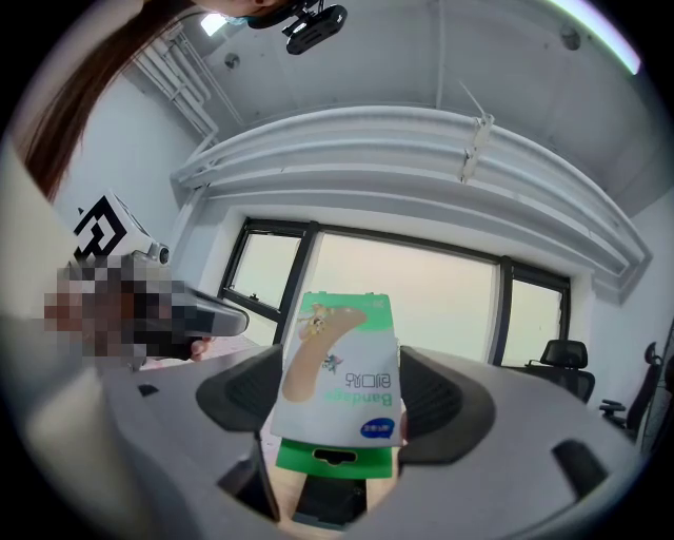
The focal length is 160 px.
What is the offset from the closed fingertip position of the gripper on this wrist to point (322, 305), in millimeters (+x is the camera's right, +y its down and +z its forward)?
(-5, -28, 2)

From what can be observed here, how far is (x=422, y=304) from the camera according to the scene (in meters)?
1.128

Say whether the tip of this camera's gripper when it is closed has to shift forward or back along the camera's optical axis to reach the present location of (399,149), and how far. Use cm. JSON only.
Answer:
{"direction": "forward", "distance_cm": 62.8}

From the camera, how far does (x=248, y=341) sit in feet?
3.008

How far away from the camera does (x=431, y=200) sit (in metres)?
0.955

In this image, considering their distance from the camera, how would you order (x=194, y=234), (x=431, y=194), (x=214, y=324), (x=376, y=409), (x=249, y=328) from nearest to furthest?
(x=376, y=409), (x=214, y=324), (x=431, y=194), (x=249, y=328), (x=194, y=234)

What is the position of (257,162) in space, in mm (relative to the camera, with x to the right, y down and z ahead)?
(-667, -874, 1073)

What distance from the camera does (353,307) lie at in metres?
0.107

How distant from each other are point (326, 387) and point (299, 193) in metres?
1.425

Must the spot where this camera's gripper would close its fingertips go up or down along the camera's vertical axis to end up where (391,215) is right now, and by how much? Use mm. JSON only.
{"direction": "up", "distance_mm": 422}

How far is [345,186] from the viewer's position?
1150 mm

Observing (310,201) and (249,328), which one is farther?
(249,328)

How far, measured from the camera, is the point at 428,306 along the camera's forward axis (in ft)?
3.651

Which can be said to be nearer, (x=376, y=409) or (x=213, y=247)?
(x=376, y=409)

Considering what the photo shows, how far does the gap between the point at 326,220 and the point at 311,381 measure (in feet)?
4.570

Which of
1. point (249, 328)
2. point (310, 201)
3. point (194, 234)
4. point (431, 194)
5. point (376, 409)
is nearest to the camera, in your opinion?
point (376, 409)

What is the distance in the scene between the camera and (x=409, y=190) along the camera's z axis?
101.2cm

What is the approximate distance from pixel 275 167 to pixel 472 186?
4.619 feet

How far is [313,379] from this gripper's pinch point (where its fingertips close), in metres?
0.028

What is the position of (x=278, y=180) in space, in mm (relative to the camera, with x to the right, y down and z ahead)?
(-574, -843, 1339)

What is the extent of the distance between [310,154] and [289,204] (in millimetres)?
469

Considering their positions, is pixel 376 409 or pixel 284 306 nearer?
pixel 376 409

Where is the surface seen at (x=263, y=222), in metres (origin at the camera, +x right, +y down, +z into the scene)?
(-0.858, -0.546, 1.673)

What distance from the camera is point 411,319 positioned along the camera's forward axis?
3.684 feet

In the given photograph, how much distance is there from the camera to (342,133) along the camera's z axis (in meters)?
0.752

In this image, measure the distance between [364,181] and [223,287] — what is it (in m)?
1.803

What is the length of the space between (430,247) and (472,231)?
0.355 meters
